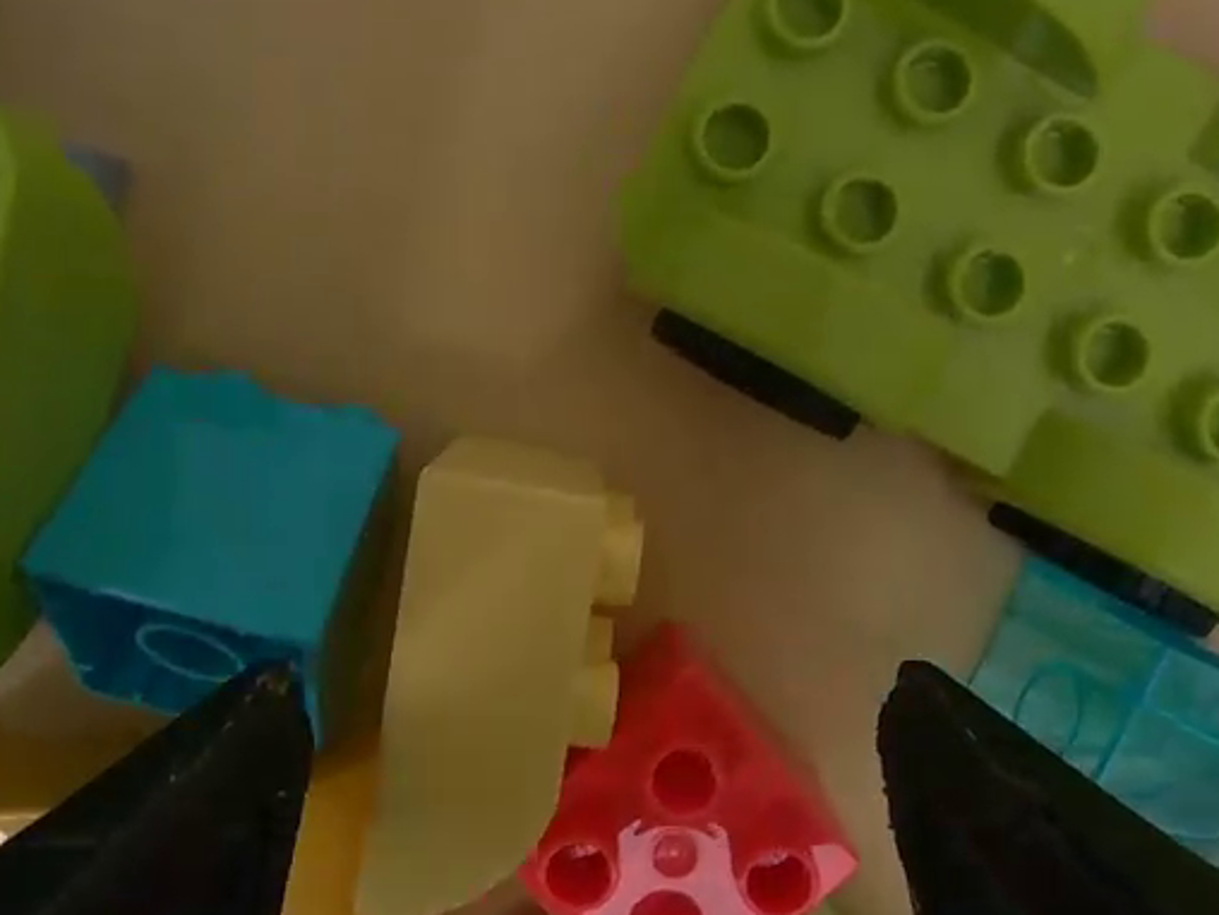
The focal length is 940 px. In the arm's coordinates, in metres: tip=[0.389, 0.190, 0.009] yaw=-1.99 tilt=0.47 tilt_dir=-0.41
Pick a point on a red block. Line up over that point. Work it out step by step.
Red block: pixel (687, 810)
Where the gripper would land: (589, 702)
Gap right in the picture ≈ 0.011 m
Gap up in the picture ≈ -0.016 m
Picture right, in the arm's axes = (cos(yaw), sin(yaw)) = (cos(-1.99), sin(-1.99)) = (-0.407, -0.913)
Picture up, in the arm's axes = (-sin(yaw), cos(yaw)) = (0.913, -0.407)
Move = gap right × picture right + gap up × picture up = 0.011 × (-0.407, -0.913) + (-0.016) × (0.913, -0.407) = (-0.019, -0.004) m
Goal = tip + move = (0.389, 0.190) + (-0.019, -0.004) = (0.370, 0.186) m
Length of the move = √((-0.019)² + (-0.004)²) = 0.019 m
Already lined up (within 0.02 m)? 0.019 < 0.02, so yes
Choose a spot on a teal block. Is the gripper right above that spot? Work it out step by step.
Teal block: pixel (214, 522)
Where the gripper would land: (589, 702)
Gap right in the picture ≈ -0.043 m
Gap up in the picture ≈ 0.018 m
Picture right, in the arm's axes = (cos(yaw), sin(yaw)) = (cos(-1.99), sin(-1.99)) = (-0.407, -0.913)
Picture up, in the arm's axes = (-sin(yaw), cos(yaw)) = (0.913, -0.407)
Move = gap right × picture right + gap up × picture up = -0.043 × (-0.407, -0.913) + 0.018 × (0.913, -0.407) = (0.034, 0.032) m
Goal = tip + move = (0.389, 0.190) + (0.034, 0.032) = (0.423, 0.222) m
Length of the move = √(0.034² + 0.032²) = 0.047 m
Lined up (within 0.02 m)? 0.047 ≥ 0.02, so no
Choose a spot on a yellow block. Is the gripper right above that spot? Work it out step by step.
Yellow block: pixel (481, 676)
Where the gripper would land: (589, 702)
Gap right in the picture ≈ -0.011 m
Gap up in the picture ≈ 0.003 m
Picture right, in the arm's axes = (cos(yaw), sin(yaw)) = (cos(-1.99), sin(-1.99)) = (-0.407, -0.913)
Picture up, in the arm's axes = (-sin(yaw), cos(yaw)) = (0.913, -0.407)
Move = gap right × picture right + gap up × picture up = -0.011 × (-0.407, -0.913) + 0.003 × (0.913, -0.407) = (0.007, 0.009) m
Goal = tip + move = (0.389, 0.190) + (0.007, 0.009) = (0.396, 0.199) m
Length of the move = √(0.007² + 0.009²) = 0.011 m
Lined up (within 0.02 m)? 0.011 < 0.02, so yes
